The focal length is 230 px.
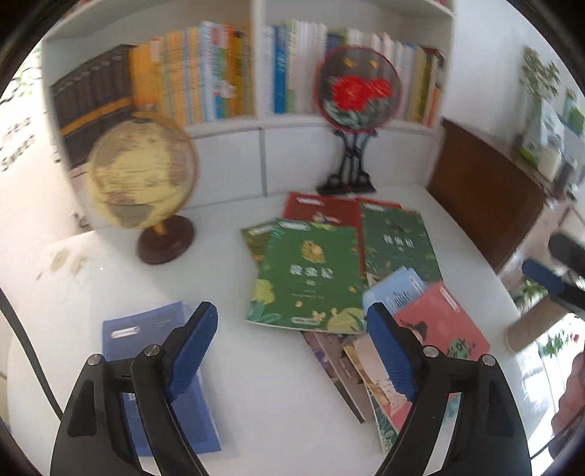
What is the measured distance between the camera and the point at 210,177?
46.5cm

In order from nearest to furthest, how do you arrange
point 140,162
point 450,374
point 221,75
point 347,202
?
point 450,374
point 140,162
point 221,75
point 347,202

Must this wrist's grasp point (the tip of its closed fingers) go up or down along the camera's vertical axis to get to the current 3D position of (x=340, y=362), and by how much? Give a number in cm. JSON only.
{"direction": "down", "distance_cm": 12.4}

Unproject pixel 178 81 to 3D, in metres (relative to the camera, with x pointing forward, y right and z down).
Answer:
(0.326, -0.224, -0.328)

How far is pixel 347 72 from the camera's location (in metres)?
0.344

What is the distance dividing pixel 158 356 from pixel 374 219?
0.479 m

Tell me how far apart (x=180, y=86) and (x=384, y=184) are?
22.58 inches

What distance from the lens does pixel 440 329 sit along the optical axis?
27.7cm

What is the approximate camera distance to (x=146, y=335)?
0.261 metres

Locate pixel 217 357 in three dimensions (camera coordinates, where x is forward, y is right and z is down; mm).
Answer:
(276, -102, 158)

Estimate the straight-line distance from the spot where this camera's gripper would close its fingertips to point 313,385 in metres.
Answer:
0.197

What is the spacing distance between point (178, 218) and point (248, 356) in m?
0.330

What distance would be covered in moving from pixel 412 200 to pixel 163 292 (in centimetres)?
62.6

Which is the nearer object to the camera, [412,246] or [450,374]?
[450,374]

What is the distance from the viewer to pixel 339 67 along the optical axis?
0.335m

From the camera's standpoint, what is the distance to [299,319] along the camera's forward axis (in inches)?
12.00

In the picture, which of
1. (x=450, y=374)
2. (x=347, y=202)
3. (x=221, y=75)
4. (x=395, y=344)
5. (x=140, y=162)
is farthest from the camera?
(x=347, y=202)

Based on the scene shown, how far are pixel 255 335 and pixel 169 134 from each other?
330 millimetres

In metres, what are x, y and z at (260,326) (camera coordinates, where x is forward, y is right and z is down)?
(0.314, -0.043, 0.121)

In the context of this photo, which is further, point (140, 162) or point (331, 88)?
point (331, 88)

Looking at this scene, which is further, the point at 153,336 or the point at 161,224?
the point at 161,224

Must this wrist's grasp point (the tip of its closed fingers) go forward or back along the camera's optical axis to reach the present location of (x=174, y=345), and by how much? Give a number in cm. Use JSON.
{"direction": "back", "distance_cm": 5.6}

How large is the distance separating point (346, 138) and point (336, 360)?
437mm

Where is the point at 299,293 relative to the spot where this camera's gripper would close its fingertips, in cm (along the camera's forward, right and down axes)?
(20.5, 1.6, 3.9)

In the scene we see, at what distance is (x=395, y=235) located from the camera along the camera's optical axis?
44.3cm

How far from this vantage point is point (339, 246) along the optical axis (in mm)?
404

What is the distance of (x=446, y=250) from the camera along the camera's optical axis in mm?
419
